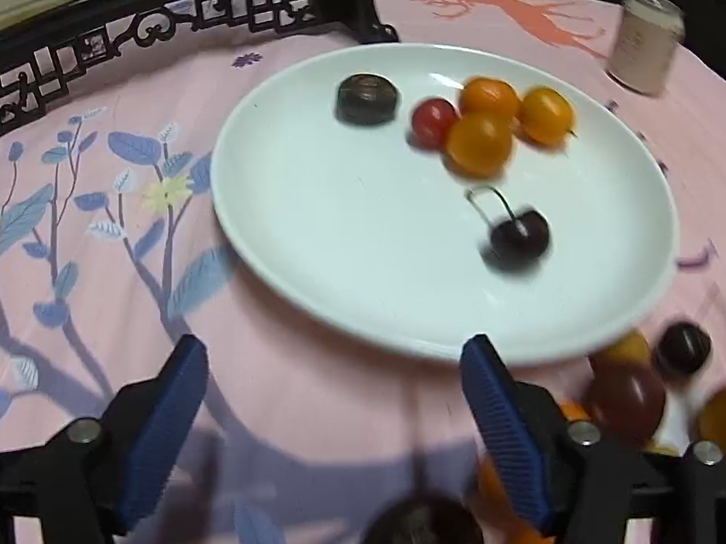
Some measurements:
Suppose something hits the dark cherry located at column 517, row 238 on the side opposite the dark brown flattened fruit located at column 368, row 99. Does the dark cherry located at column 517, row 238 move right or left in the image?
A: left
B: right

A

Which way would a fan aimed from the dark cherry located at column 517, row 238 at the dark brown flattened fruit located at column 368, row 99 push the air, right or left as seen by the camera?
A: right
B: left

B

